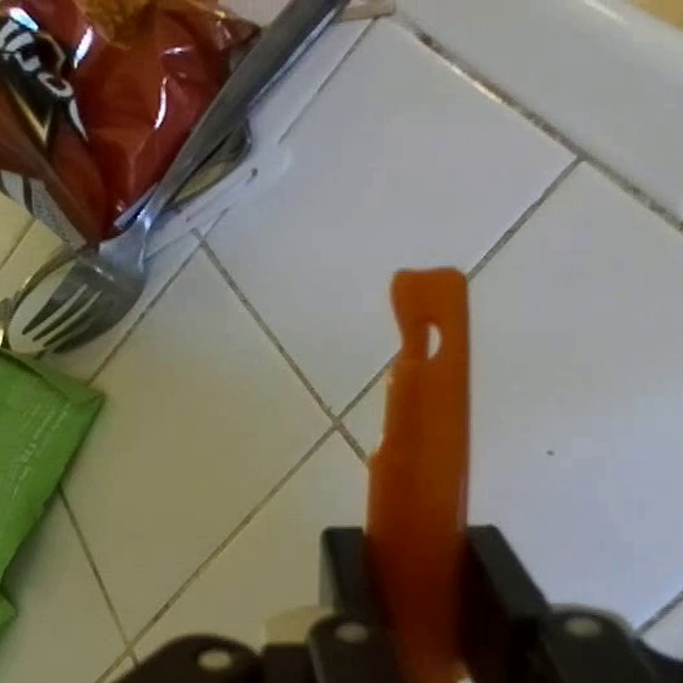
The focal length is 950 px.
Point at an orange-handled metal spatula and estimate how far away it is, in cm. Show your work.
Location: (426, 431)
Edge pixels: (369, 496), (468, 497)
Apparent size = sqrt((468 - 369)**2 + (497 - 496)**2) = 99 px
True size ~ 1.6 cm
Depth = focal length * true size / apparent size = 950 * 1.6 / 99 = 15.4 cm
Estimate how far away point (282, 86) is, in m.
0.38
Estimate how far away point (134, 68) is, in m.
0.38
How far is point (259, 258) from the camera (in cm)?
35.8
